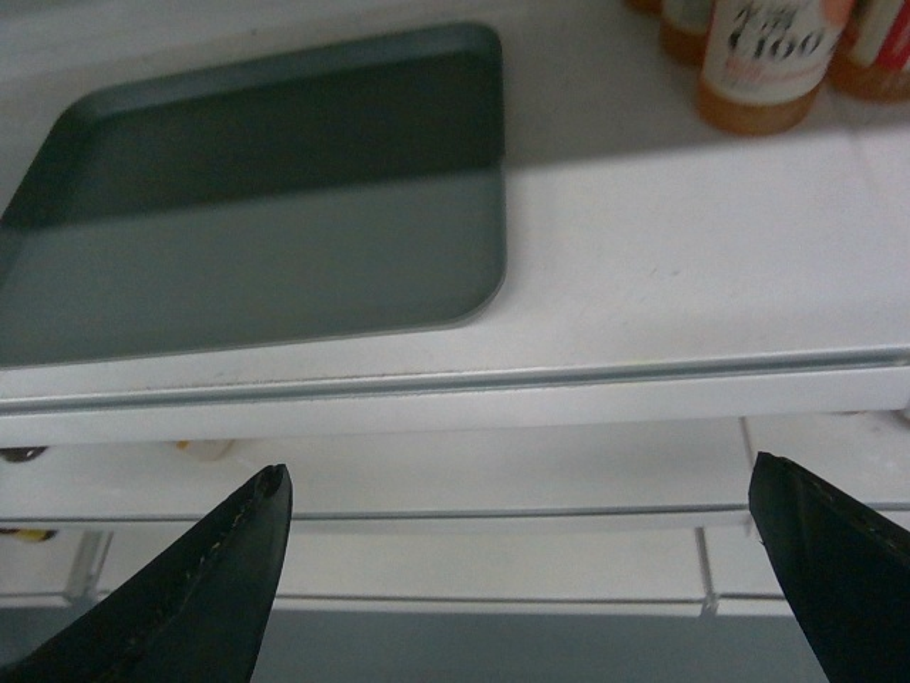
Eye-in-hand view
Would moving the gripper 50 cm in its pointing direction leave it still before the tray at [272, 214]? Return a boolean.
False

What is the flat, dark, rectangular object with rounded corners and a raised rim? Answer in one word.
Tray

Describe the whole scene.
A white shelf holds an empty dark grey-green tray on the left and a few orange-coloured bottles with labels at the top right. More white shelves can be seen lower down, mostly bare, with a few items partly in view. Two dark gripper fingers reach in from the bottom corners.

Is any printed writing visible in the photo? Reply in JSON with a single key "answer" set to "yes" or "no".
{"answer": "yes"}

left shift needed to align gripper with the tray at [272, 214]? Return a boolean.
True

